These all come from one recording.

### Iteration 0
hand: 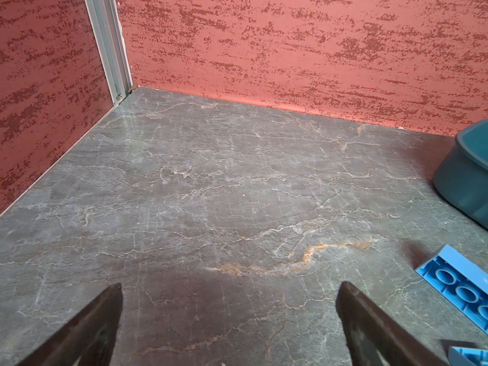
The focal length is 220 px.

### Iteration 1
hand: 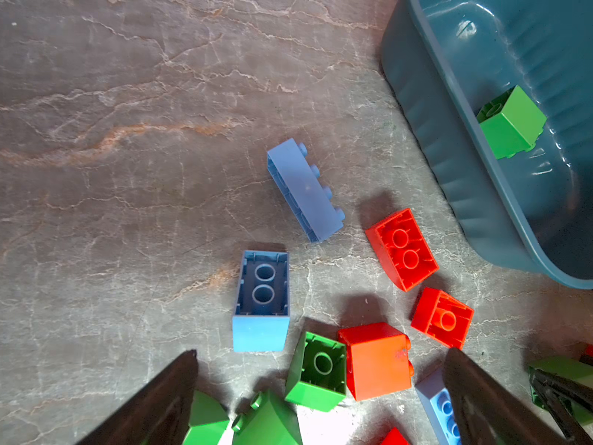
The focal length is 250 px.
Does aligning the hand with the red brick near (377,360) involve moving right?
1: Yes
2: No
1
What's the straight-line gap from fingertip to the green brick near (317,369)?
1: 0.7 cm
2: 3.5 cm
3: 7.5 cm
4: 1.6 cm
3
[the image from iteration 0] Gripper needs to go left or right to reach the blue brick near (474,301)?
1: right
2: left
1
